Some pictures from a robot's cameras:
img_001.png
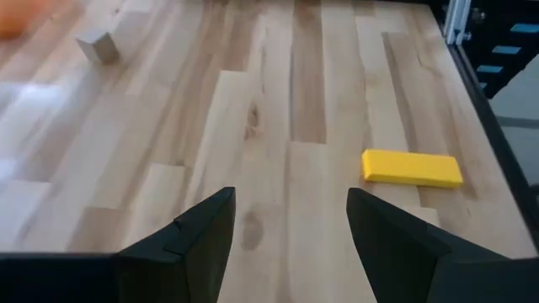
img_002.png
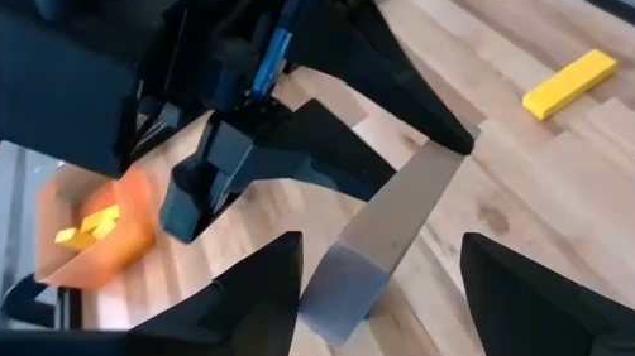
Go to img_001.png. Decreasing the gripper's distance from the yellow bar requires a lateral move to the right.
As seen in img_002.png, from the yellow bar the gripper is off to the left.
